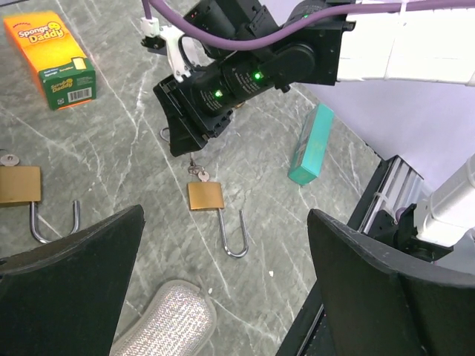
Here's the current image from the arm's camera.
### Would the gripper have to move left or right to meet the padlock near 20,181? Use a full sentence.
Compared with the jaws, the padlock near 20,181 is off to the left.

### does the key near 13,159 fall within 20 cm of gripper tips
no

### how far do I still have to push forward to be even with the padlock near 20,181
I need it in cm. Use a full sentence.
Depth-wise, along the approach, the padlock near 20,181 lies in front of the fingers by 15.0 cm.

